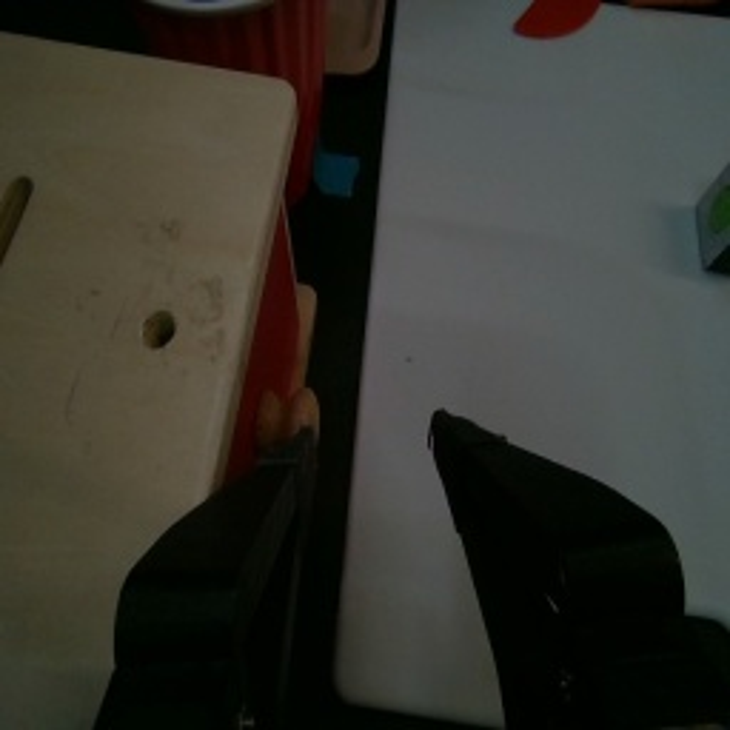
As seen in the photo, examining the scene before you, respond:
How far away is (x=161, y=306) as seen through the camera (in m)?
0.11

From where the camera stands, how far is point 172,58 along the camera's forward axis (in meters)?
0.17

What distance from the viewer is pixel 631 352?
8.88 inches

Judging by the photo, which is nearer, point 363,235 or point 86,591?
point 86,591

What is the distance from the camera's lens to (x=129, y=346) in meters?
0.11

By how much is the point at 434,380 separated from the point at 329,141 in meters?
0.13

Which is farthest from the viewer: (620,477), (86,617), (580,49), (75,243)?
(580,49)

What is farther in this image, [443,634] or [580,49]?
[580,49]

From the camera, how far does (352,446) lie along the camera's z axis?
207mm

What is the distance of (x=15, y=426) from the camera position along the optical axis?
0.10 meters

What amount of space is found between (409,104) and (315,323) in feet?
0.43

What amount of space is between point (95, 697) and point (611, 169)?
305 mm

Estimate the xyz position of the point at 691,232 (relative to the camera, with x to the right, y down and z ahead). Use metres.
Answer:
(0.188, -0.058, 0.251)

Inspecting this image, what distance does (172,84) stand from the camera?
138 millimetres

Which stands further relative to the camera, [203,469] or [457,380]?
[457,380]

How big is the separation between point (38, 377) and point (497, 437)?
0.379 feet

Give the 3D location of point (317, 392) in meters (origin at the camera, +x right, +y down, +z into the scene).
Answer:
(-0.024, 0.009, 0.216)

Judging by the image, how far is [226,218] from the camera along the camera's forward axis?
12.2 cm

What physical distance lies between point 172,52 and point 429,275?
0.14m

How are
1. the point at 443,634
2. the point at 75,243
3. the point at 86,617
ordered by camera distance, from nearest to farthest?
the point at 86,617
the point at 75,243
the point at 443,634

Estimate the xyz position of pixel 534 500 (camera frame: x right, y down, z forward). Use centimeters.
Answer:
(3.3, 2.0, 8.6)

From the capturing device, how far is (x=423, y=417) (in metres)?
0.21

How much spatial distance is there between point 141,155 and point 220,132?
0.02m
